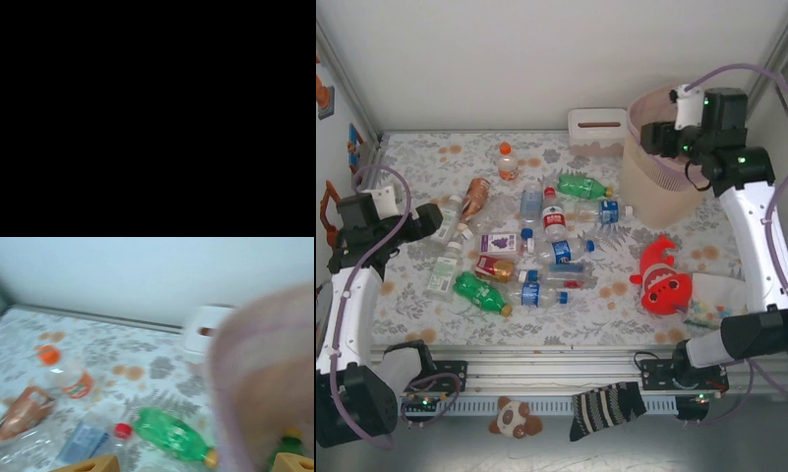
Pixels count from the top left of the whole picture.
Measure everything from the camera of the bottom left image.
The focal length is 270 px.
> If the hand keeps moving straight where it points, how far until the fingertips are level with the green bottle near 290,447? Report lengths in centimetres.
About 23.9 centimetres.
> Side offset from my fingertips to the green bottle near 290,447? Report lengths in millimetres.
Right 144 millimetres.
